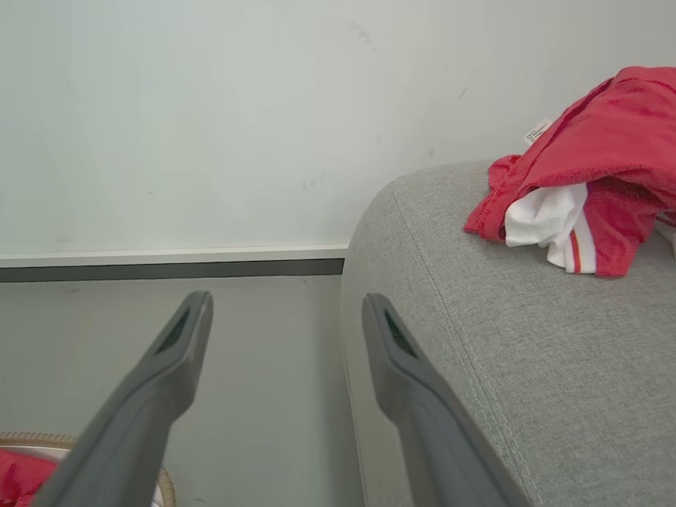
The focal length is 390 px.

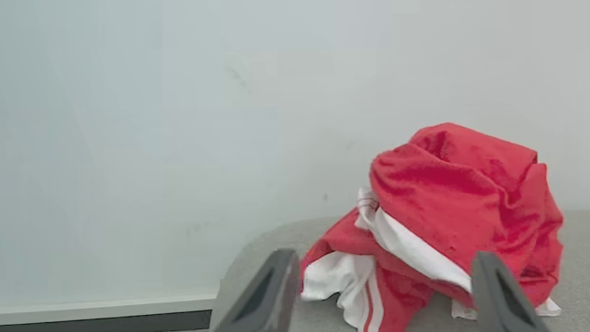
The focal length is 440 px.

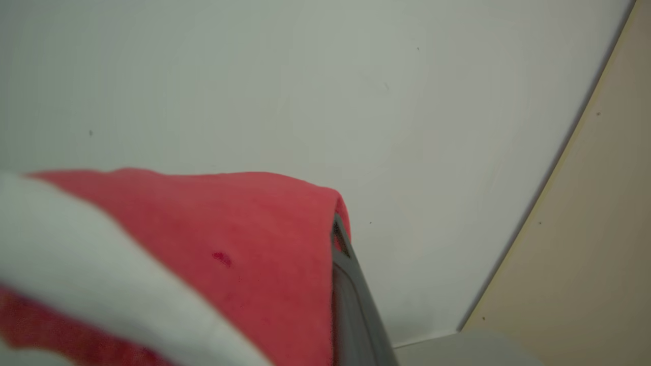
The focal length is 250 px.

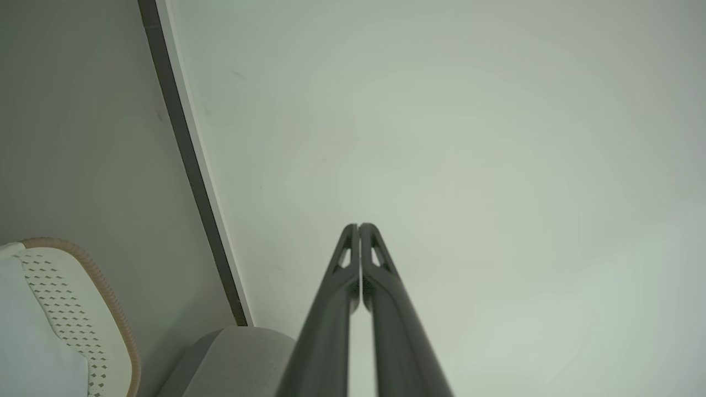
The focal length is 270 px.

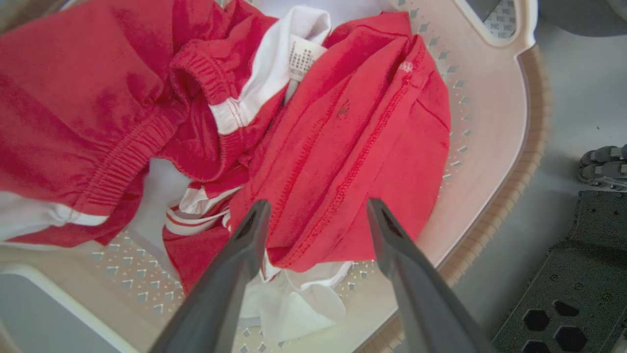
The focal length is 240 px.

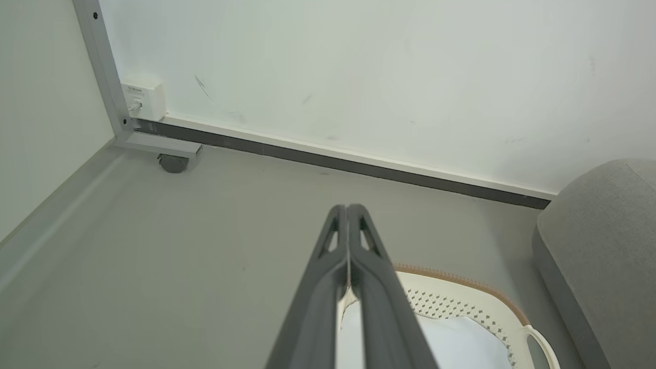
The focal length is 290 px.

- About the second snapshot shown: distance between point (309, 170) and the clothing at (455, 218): 466mm
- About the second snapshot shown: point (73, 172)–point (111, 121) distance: 93mm
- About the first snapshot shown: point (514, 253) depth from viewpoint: 278mm
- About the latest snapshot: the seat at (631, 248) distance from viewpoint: 428mm
